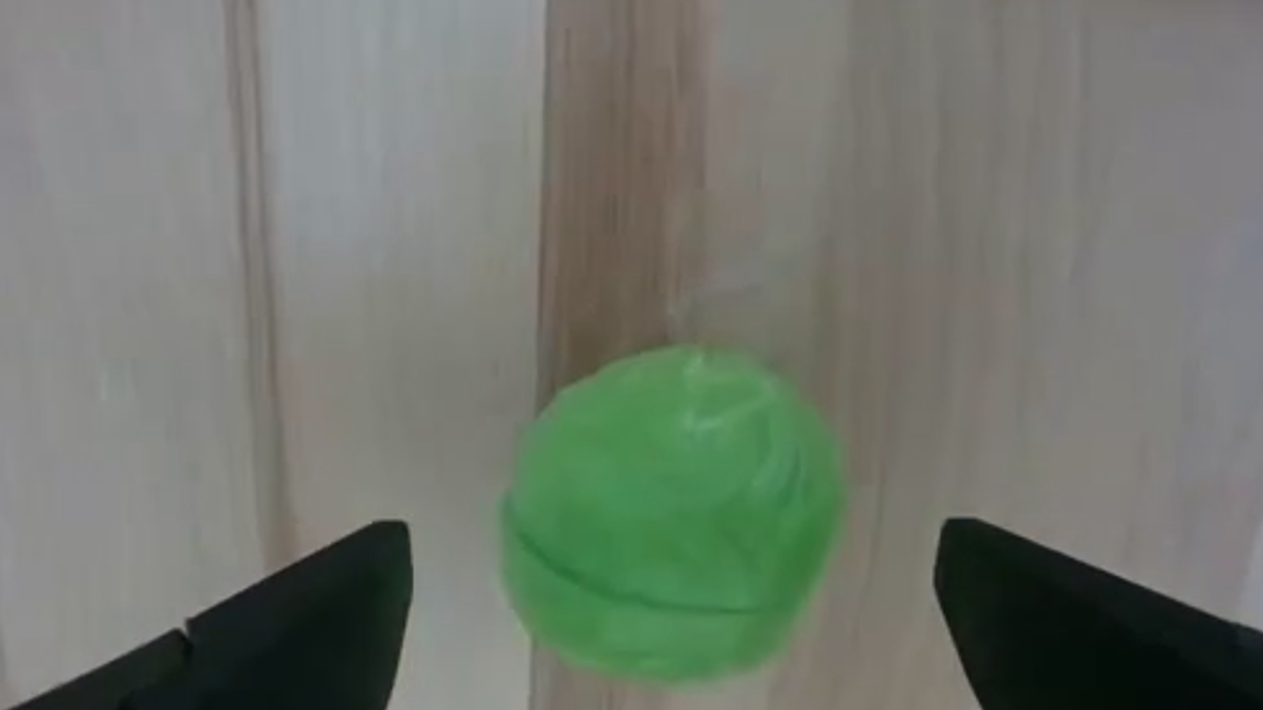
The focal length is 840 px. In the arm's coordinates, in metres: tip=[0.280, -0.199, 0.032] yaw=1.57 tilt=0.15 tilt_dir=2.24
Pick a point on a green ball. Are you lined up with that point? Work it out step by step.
Green ball: pixel (672, 515)
Where the gripper would land: (683, 563)
Error right in the picture ≈ -0.002 m
Error up in the picture ≈ 0.008 m
Picture right, in the arm's axes = (cos(yaw), sin(yaw)) = (cos(1.57), sin(1.57)) = (0.001, 1.000)
Picture up, in the arm's axes = (-sin(yaw), cos(yaw)) = (-1.000, 0.001)
Move = error right × picture right + error up × picture up = -0.002 × (0.001, 1.000) + 0.008 × (-1.000, 0.001) = (-0.008, -0.002) m
Goal = tip + move = (0.280, -0.199) + (-0.008, -0.002) = (0.272, -0.201) m
Distance to move = √((-0.008)² + (-0.002)²) = 0.008 m
Lined up (within 0.02 m)? 0.008 < 0.02, so yes
